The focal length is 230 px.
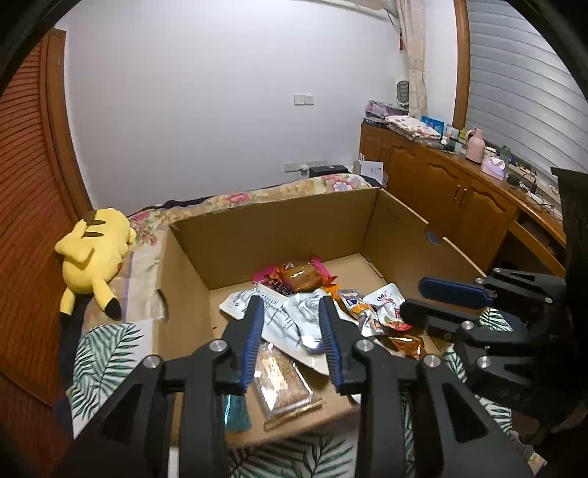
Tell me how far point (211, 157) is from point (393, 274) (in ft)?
5.630

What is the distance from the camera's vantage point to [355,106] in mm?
1732

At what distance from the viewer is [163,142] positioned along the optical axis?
4.595 ft

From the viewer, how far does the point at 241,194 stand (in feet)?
3.661

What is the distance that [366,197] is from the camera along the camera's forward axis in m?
0.321

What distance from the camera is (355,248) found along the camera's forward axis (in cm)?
37.7

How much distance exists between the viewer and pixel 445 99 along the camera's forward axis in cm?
122.5

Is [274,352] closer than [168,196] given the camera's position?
Yes

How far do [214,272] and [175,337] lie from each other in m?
0.151

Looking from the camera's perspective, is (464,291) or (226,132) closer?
(464,291)

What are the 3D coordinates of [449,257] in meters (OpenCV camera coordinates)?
(0.185, 0.015, 0.219)

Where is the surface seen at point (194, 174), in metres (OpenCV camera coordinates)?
(-0.799, -0.569, 1.669)

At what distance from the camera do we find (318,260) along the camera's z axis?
0.359m

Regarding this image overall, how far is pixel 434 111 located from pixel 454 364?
2001 millimetres

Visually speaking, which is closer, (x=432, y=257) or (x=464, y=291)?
(x=464, y=291)

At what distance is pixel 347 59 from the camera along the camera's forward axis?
1411 mm

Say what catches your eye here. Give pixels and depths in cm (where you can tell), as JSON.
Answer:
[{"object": "brown wooden cabinet", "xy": [455, 197], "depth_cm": 113.8}, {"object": "yellow plush toy", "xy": [94, 254]}, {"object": "white-grey packet", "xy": [290, 320], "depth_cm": 24.5}, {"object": "open cardboard box", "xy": [287, 228], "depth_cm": 30.5}, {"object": "pink-wrapped round bun", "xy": [300, 276], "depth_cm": 30.5}]

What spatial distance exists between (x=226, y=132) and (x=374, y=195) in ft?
5.245
